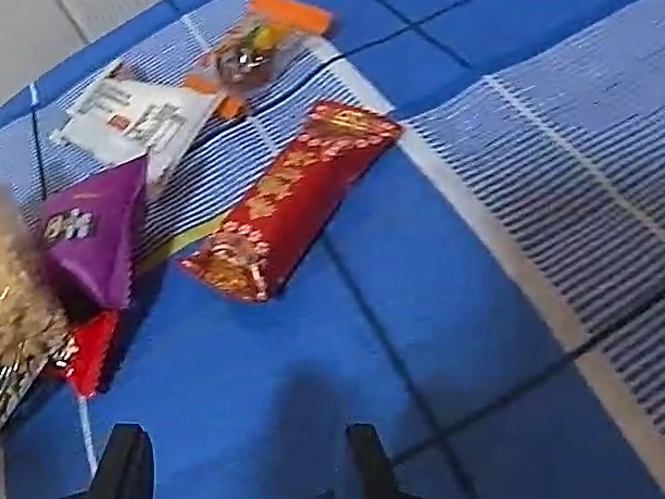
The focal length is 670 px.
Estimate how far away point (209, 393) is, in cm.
19.0
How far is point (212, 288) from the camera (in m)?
0.21
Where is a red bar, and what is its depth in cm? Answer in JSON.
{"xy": [296, 202], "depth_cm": 20.3}
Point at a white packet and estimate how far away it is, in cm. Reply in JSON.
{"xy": [133, 121], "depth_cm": 27.5}
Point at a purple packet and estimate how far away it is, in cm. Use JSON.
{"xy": [95, 235], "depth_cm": 21.4}
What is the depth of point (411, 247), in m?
0.19
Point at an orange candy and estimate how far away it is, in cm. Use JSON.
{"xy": [258, 45], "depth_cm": 25.7}
